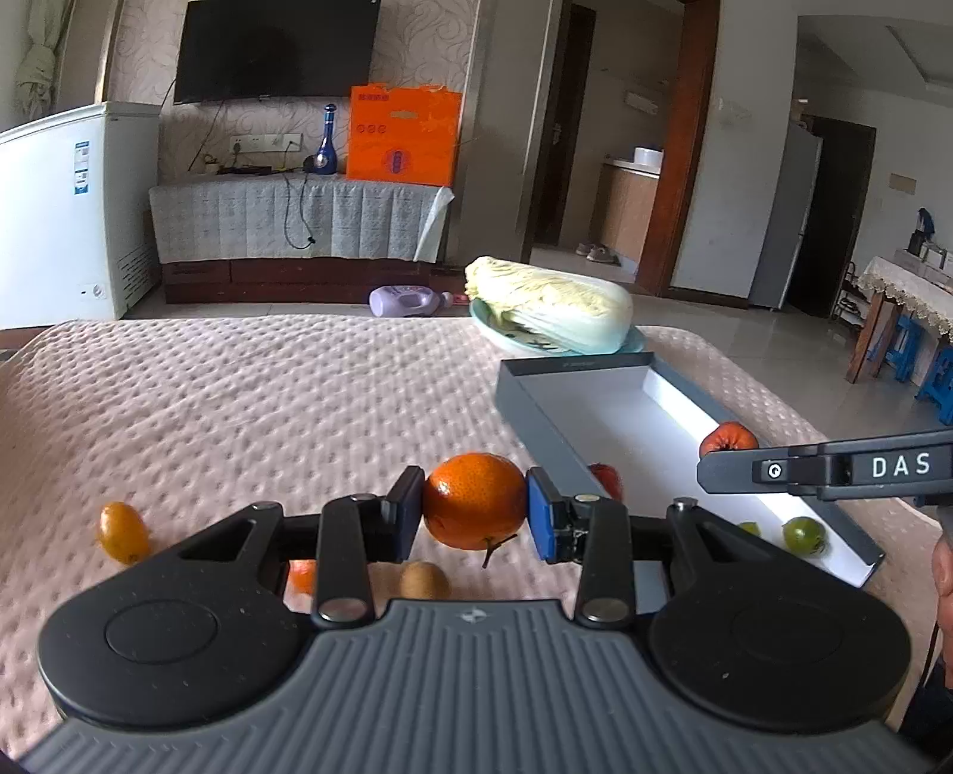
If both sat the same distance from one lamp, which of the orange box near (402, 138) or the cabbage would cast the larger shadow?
the orange box
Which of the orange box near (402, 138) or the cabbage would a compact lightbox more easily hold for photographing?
the cabbage
